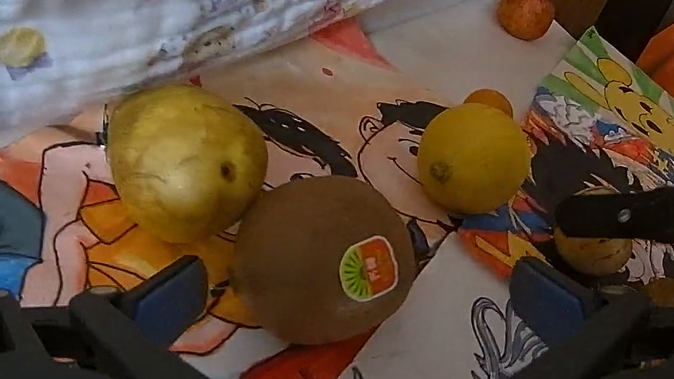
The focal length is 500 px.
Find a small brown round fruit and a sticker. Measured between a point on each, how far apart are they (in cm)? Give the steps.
Small brown round fruit: at (322, 263), depth: about 13.6 cm
Sticker: at (367, 267), depth: about 14.1 cm
Gap in the image plane: about 1.3 cm
Depth gap = 14.1 - 13.6 = 0.5 cm
Straight-line distance = sqrt(gap in the image plane^2 + depth gap^2) = sqrt(1.3^2 + 0.5^2) = 1.4 cm
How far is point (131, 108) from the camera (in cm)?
15.6
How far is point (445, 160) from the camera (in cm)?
22.1
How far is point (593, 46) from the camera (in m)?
0.567
